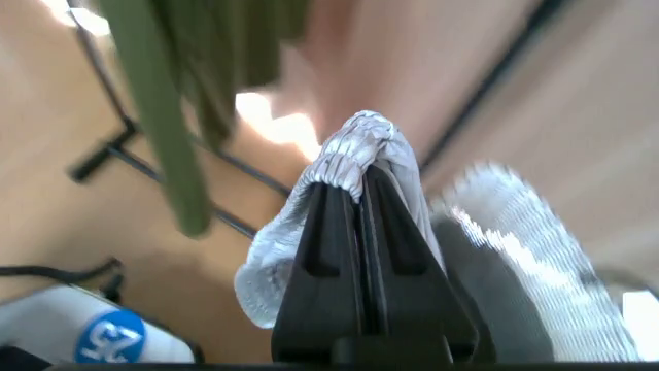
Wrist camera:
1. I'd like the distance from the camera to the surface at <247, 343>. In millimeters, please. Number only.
719
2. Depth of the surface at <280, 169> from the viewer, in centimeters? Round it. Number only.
92
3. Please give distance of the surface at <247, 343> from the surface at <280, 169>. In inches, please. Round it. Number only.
17
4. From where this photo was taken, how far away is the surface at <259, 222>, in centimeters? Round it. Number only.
84
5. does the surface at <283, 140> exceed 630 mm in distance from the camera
Yep.
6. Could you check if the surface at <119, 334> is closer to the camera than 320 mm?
Nope.
